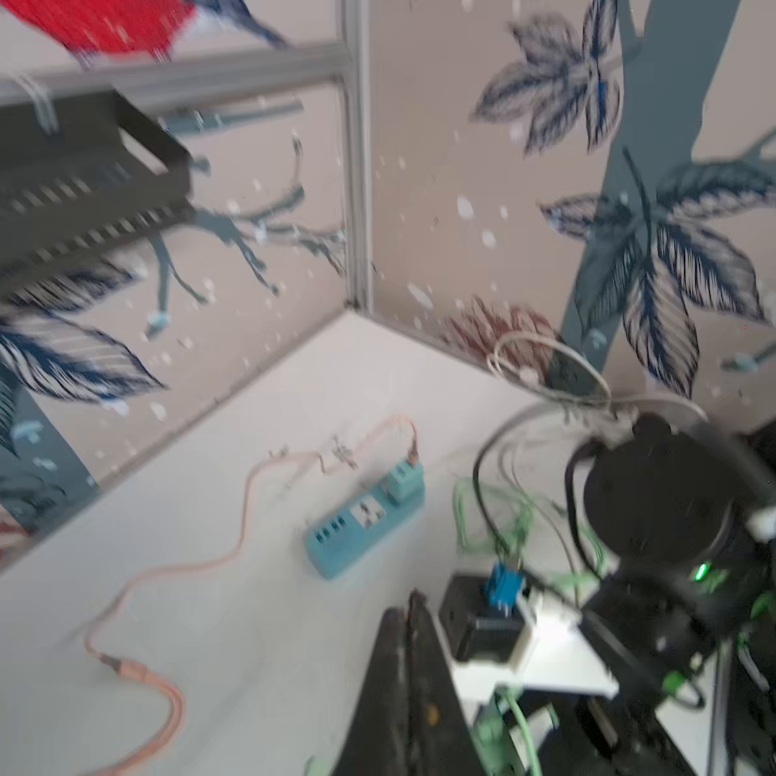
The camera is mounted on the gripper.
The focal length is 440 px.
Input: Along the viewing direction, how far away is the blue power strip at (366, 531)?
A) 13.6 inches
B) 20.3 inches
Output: B
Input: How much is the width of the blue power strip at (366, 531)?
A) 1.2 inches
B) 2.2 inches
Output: B
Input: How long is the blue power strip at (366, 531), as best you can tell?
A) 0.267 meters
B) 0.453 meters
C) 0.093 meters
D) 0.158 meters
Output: D
